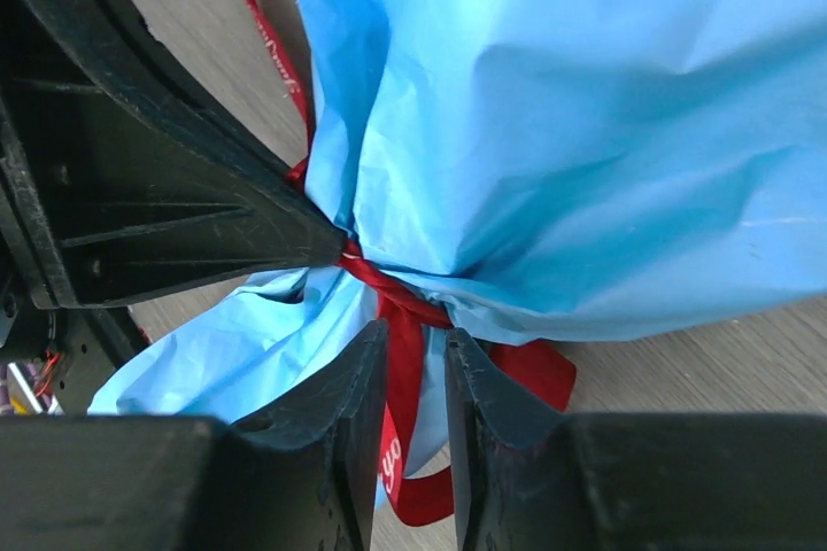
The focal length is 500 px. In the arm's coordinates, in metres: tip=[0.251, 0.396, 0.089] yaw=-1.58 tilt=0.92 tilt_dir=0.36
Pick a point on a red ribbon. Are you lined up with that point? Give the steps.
Red ribbon: pixel (531, 362)
Spot straight below the gripper: (436, 326)
Gap right in the picture ≈ 0.023 m
Gap up in the picture ≈ -0.017 m
Picture right, in the arm's axes = (cos(yaw), sin(yaw)) = (cos(-1.58), sin(-1.58)) = (-0.009, -1.000)
Picture up, in the arm's axes = (-sin(yaw), cos(yaw)) = (1.000, -0.009)
Move = gap right × picture right + gap up × picture up = 0.023 × (-0.009, -1.000) + (-0.017) × (1.000, -0.009) = (-0.017, -0.023) m
New position = tip + move = (0.251, 0.396) + (-0.017, -0.023) = (0.234, 0.373) m
Distance to move = √((-0.017)² + (-0.023)²) = 0.029 m
Lined up (within 0.02 m)? 0.029 ≥ 0.02, so no
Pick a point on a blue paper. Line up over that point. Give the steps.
Blue paper: pixel (612, 169)
Spot straight below the gripper: (436, 326)
Gap right in the picture ≈ 0.056 m
Gap up in the picture ≈ 0.046 m
Picture right, in the arm's axes = (cos(yaw), sin(yaw)) = (cos(-1.58), sin(-1.58)) = (-0.009, -1.000)
Picture up, in the arm's axes = (-sin(yaw), cos(yaw)) = (1.000, -0.009)
Move = gap right × picture right + gap up × picture up = 0.056 × (-0.009, -1.000) + 0.046 × (1.000, -0.009) = (0.045, -0.056) m
New position = tip + move = (0.251, 0.396) + (0.045, -0.056) = (0.296, 0.340) m
Distance to move = √(0.045² + (-0.056)²) = 0.072 m
Lined up already (within 0.02 m)? 0.072 ≥ 0.02, so no
